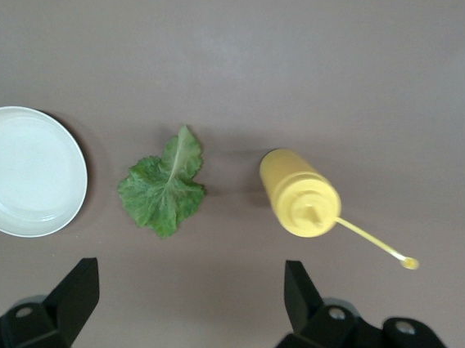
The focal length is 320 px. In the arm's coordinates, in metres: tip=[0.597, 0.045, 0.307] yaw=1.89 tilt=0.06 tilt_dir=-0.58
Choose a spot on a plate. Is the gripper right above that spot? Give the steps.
Plate: pixel (21, 176)
Where the gripper would land: (216, 161)
Offset right in the picture: about -0.299 m
Offset up in the picture: about -0.021 m
Picture right, in the arm's axes = (cos(yaw), sin(yaw)) = (cos(1.89), sin(1.89)) = (-0.314, 0.949)
Picture up, in the arm's axes = (-sin(yaw), cos(yaw)) = (-0.949, -0.314)
Move = offset right * picture right + offset up * picture up = -0.299 * (-0.314, 0.949) + (-0.021) * (-0.949, -0.314) = (0.114, -0.277) m
Target = tip + move = (0.597, 0.045) + (0.114, -0.277) = (0.711, -0.232) m
Length of the move = sqrt(0.114^2 + (-0.277)^2) = 0.300 m
Lined up (within 0.02 m)? 0.300 >= 0.02, so no
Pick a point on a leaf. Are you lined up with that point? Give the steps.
Leaf: pixel (160, 194)
Where the gripper would land: (216, 161)
Offset right in the picture: about -0.083 m
Offset up in the picture: about -0.047 m
Picture right, in the arm's axes = (cos(yaw), sin(yaw)) = (cos(1.89), sin(1.89)) = (-0.314, 0.949)
Picture up, in the arm's axes = (-sin(yaw), cos(yaw)) = (-0.949, -0.314)
Move = offset right * picture right + offset up * picture up = -0.083 * (-0.314, 0.949) + (-0.047) * (-0.949, -0.314) = (0.071, -0.064) m
Target = tip + move = (0.597, 0.045) + (0.071, -0.064) = (0.668, -0.019) m
Length of the move = sqrt(0.071^2 + (-0.064)^2) = 0.096 m
Lined up (within 0.02 m)? 0.096 >= 0.02, so no
